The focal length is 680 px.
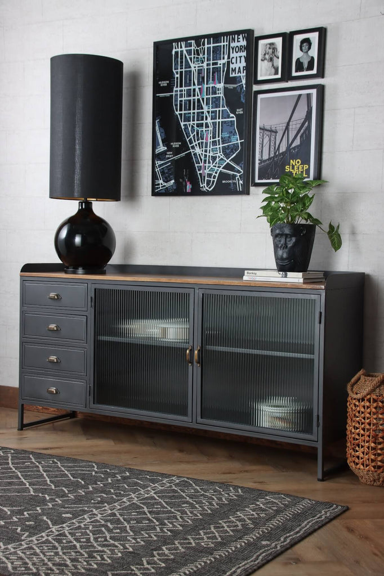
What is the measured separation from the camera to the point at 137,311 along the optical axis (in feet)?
10.8

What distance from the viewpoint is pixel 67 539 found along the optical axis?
7.16 ft

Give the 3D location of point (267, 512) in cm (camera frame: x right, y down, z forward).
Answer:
(27, 80, 242)

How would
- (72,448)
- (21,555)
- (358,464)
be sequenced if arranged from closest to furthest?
(21,555)
(358,464)
(72,448)

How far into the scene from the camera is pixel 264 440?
3396 millimetres

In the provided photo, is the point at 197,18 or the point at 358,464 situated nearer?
the point at 358,464

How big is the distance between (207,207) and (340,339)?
3.56 ft

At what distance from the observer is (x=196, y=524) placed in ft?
7.59

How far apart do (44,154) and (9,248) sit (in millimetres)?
629

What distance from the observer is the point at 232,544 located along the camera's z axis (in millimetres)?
2156

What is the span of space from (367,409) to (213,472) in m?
0.71

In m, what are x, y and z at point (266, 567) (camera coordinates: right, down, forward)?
(0.22, 0.84, 2.03)

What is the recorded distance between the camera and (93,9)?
12.9 feet

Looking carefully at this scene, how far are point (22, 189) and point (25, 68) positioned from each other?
738mm

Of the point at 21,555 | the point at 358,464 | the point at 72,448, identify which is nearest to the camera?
the point at 21,555

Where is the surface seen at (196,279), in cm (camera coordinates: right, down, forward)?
(2, -4, 314)

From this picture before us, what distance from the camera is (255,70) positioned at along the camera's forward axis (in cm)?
342

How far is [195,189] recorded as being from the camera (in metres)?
3.61

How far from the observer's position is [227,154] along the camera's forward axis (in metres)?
3.51

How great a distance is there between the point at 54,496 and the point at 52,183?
1721 millimetres

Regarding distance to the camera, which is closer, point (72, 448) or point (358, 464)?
point (358, 464)

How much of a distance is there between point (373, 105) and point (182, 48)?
3.61 ft
